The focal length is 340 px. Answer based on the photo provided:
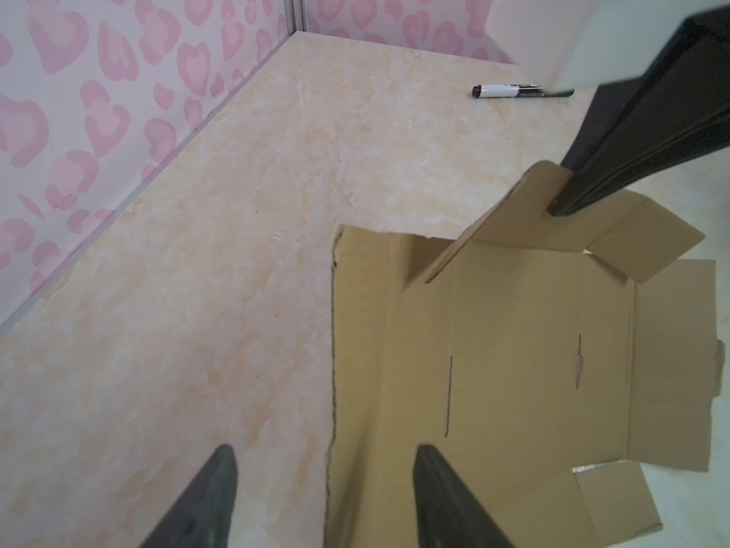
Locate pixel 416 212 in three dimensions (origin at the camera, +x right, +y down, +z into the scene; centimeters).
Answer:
(5.9, -7.1, 42.6)

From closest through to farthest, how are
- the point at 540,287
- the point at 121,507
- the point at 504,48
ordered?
the point at 504,48 < the point at 540,287 < the point at 121,507

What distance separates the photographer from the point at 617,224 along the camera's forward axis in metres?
0.24

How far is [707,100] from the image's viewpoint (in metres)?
0.12

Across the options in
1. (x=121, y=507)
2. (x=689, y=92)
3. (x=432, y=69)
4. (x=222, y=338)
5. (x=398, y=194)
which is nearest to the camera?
(x=689, y=92)

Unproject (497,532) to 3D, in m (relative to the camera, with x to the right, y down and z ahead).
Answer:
(0.024, 0.045, 0.067)

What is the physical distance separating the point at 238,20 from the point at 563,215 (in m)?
0.62

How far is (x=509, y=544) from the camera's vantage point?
0.07 m

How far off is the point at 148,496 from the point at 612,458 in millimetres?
372

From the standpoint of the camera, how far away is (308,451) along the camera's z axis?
0.923 feet

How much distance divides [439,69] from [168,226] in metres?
0.51

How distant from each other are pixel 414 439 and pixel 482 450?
68 millimetres

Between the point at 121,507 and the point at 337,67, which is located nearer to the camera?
the point at 121,507

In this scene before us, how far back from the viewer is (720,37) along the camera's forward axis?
11.1 centimetres

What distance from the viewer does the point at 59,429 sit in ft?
0.90

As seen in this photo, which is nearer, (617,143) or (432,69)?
(617,143)

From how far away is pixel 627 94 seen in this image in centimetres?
13.6

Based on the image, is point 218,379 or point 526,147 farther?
point 526,147

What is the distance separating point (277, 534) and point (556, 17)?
1.023 ft

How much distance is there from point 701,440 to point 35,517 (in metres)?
0.52

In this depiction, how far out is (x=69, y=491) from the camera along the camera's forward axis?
0.827ft

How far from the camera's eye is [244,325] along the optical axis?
0.34 meters

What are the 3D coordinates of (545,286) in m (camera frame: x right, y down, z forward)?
(0.113, 0.007, 0.232)
